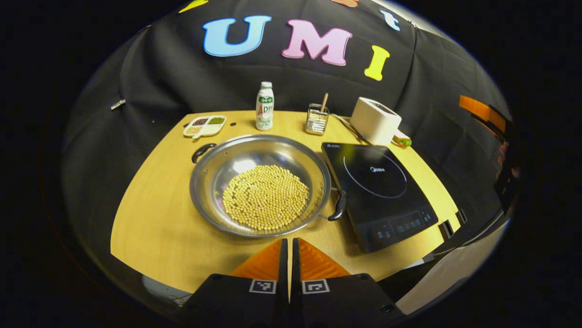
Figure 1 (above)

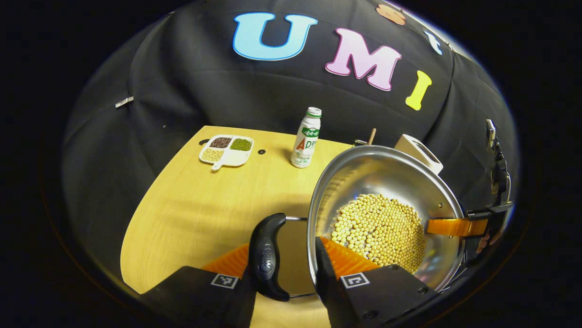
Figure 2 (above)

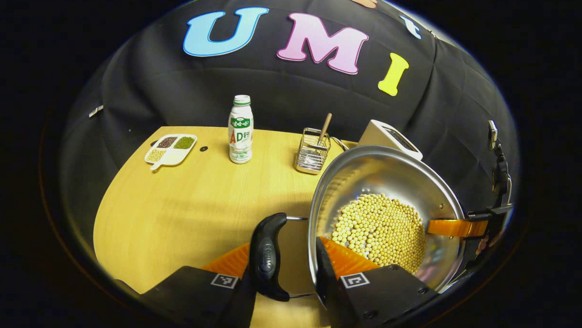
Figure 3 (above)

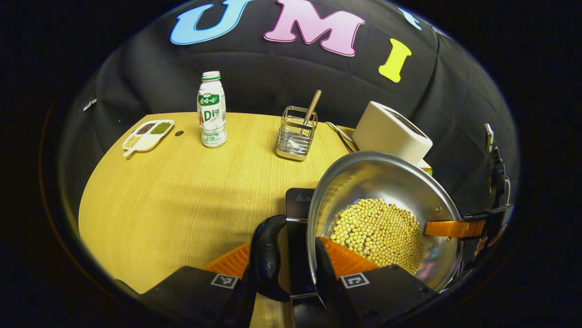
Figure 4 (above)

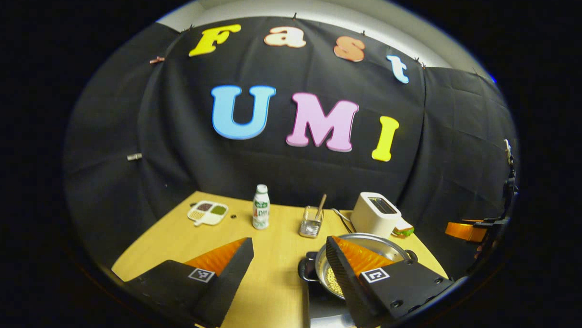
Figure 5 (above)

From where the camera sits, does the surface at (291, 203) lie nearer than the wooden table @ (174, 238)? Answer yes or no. no
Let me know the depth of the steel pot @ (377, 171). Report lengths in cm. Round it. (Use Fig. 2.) 23 cm, roughly.
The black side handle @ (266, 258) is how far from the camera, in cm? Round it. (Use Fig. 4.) 9 cm or so.
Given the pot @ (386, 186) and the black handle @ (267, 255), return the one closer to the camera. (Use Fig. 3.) The black handle.
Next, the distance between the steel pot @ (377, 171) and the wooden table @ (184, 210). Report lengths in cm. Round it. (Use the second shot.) Close to 41 cm.
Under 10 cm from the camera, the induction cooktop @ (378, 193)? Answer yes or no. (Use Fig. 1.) no
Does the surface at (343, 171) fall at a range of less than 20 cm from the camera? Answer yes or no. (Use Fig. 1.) no
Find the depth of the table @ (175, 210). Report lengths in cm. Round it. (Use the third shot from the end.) Roughly 25 cm from the viewpoint.
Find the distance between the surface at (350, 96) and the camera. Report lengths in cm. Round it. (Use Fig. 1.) Looks like 81 cm.
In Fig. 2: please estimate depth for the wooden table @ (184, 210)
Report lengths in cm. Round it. Maybe 28 cm.
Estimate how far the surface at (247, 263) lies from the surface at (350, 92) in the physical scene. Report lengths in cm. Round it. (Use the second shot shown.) Close to 75 cm.
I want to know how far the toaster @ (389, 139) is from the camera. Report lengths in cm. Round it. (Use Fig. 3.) The toaster @ (389, 139) sits about 37 cm away.
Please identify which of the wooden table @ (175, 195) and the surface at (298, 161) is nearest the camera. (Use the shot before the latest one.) the wooden table @ (175, 195)
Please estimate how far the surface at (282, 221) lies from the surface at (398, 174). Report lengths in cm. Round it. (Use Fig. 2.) About 23 cm.
